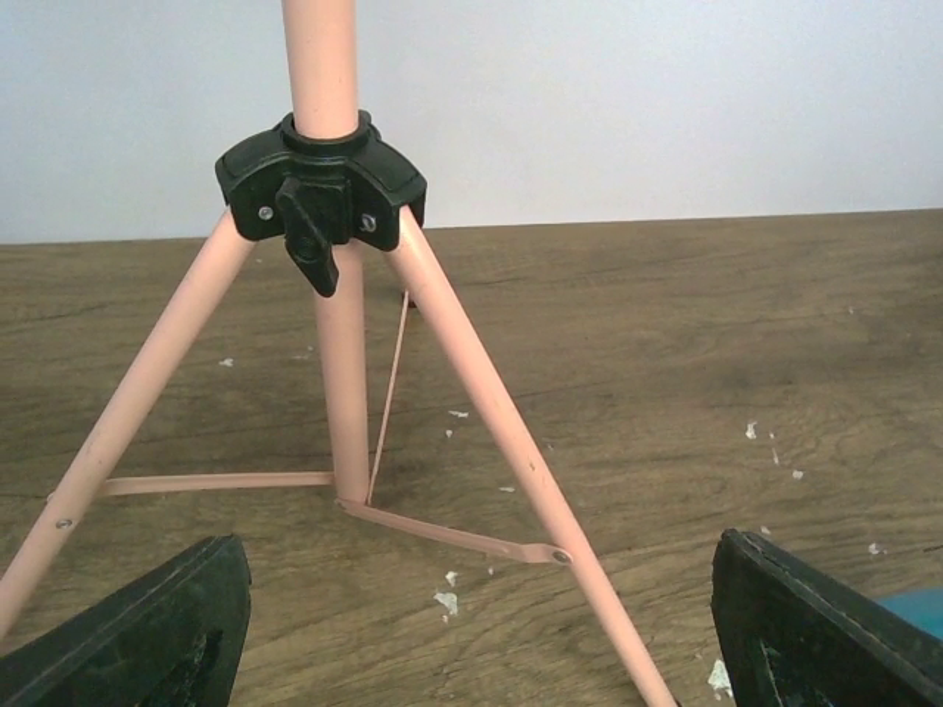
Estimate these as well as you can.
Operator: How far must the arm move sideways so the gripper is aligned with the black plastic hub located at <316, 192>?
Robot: 4.7 cm left
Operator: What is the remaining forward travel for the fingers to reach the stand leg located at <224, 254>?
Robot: around 10.4 cm
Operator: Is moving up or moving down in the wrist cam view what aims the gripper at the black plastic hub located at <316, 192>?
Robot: up
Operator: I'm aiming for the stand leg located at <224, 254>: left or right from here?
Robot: left
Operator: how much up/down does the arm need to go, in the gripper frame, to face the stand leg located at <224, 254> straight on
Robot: 2.6 cm up
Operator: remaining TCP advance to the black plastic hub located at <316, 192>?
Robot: around 10.0 cm
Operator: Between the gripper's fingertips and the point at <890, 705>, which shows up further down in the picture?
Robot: the point at <890, 705>
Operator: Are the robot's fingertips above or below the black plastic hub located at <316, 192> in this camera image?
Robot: below
